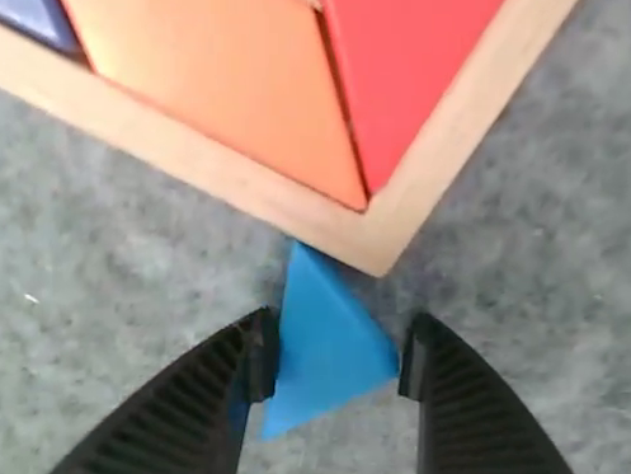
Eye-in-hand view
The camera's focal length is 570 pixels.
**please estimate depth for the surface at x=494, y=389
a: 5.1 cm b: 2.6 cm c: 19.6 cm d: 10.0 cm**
d: 10.0 cm

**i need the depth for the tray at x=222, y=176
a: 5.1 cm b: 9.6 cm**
b: 9.6 cm

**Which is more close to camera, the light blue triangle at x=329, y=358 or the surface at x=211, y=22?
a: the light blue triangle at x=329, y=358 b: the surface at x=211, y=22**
b: the surface at x=211, y=22

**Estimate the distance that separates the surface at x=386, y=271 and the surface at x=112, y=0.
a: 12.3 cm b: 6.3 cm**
b: 6.3 cm

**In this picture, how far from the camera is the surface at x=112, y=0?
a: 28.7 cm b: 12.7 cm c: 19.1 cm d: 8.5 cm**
d: 8.5 cm

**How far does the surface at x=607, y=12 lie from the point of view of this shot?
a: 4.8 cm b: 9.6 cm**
b: 9.6 cm

